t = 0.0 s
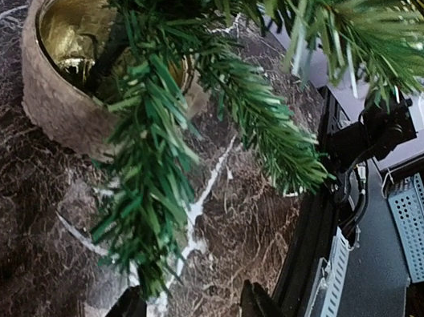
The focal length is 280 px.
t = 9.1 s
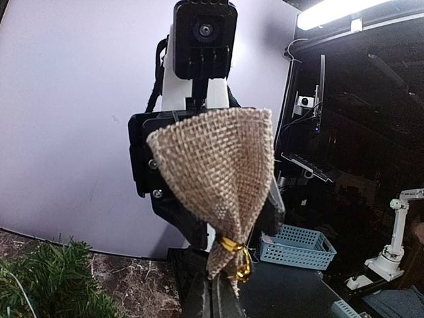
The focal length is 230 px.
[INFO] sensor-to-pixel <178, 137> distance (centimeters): 6.6
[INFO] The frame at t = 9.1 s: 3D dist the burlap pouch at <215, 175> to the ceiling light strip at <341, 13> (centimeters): 55.9
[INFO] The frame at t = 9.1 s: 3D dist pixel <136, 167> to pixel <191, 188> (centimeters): 10.0
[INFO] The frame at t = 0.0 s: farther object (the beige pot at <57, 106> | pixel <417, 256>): pixel <417, 256>
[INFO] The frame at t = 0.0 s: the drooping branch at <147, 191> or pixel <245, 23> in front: drooping branch at <147, 191>
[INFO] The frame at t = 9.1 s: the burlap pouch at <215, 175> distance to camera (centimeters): 6.9
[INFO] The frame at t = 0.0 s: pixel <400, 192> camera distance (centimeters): 57.2
